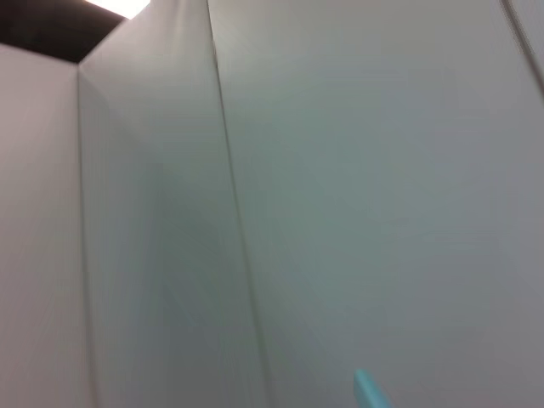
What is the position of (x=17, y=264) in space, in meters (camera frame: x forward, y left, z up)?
(0.879, 0.440, -0.101)

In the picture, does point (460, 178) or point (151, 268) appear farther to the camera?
point (151, 268)

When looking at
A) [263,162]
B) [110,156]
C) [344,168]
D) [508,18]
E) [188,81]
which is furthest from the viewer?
[110,156]

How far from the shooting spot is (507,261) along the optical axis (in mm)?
447

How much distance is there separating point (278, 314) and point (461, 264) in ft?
0.77

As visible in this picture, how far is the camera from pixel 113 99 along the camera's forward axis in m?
0.96

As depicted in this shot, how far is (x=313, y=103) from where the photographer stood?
62.5cm

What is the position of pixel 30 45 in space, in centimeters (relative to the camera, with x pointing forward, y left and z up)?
(257.4, 122.6, 79.0)

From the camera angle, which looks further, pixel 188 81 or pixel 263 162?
pixel 188 81

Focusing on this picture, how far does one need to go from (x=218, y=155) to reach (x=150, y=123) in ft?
0.64

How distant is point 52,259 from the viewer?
916 millimetres

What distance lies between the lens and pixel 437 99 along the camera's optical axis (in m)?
0.51

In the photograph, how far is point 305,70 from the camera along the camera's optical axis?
641 millimetres

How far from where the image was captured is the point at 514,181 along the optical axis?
0.45 meters

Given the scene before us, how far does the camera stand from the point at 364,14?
59.3 centimetres

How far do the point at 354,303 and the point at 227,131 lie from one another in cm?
31.6

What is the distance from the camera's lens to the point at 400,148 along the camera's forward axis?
0.53m

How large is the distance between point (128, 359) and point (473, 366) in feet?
1.88

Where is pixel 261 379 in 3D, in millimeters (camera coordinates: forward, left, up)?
(622, 20, -210)

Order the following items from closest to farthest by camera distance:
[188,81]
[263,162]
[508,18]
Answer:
1. [508,18]
2. [263,162]
3. [188,81]

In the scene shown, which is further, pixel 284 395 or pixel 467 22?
pixel 284 395

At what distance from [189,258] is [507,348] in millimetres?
452

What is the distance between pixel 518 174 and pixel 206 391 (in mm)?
474
